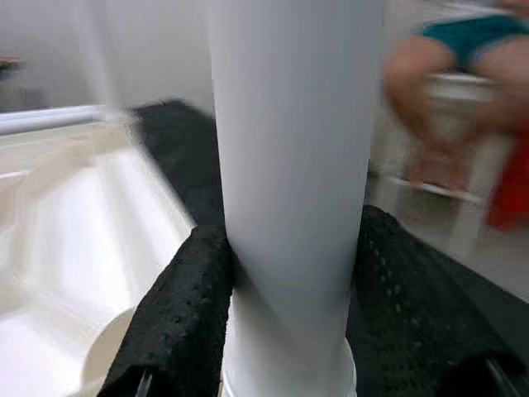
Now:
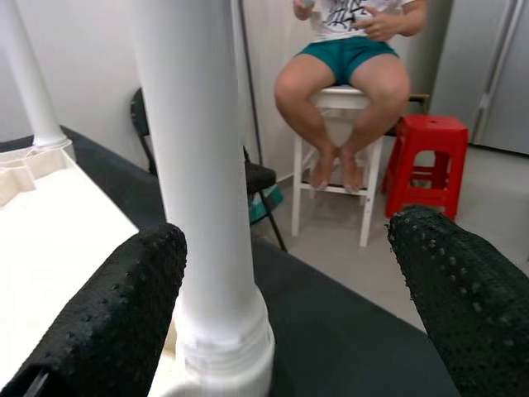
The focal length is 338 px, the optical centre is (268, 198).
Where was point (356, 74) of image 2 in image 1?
[484, 61]
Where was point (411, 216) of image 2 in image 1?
on the gripper
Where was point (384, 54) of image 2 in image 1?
[527, 36]
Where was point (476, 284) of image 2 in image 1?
on the gripper
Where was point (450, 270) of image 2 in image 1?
on the gripper
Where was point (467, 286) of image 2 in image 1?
on the gripper
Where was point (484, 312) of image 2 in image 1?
on the gripper
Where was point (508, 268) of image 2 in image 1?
on the gripper
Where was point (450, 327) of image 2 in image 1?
on the gripper
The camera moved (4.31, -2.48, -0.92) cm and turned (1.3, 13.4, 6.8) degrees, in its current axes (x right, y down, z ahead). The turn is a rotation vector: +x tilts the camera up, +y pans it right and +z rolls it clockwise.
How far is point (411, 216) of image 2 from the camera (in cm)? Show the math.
In image 1: it moves with the camera, so can't triangulate
Estimated depth ≈ 9.3 cm
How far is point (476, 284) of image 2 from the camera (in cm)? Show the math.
In image 1: it moves with the camera, so can't triangulate
Estimated depth ≈ 6.6 cm
